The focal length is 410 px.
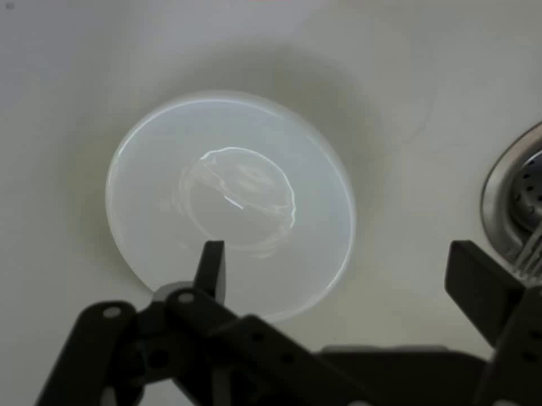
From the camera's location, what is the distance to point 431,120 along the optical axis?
21.2 centimetres

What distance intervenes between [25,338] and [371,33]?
1.132ft

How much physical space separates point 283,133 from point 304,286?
0.090 m

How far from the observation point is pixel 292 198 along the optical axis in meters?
0.235

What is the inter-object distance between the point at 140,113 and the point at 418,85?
153mm

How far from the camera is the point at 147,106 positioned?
24.1 cm

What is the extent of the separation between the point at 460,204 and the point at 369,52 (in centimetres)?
9.7

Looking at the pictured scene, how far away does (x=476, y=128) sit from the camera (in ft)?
0.688

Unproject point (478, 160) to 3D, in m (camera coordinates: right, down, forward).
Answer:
(0.106, -0.022, 0.217)

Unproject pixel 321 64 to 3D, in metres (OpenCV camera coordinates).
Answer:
(0.025, -0.070, 0.209)

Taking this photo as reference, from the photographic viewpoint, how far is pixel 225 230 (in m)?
0.249

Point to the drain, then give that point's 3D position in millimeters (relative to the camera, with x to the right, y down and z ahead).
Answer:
(494, 209), at (121, 4, 229)

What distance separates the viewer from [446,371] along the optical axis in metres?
0.089

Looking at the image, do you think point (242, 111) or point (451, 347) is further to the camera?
point (451, 347)

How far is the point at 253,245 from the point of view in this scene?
249mm

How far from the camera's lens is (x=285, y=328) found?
0.972ft

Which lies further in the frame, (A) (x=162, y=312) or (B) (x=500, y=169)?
(B) (x=500, y=169)

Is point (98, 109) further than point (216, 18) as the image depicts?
Yes
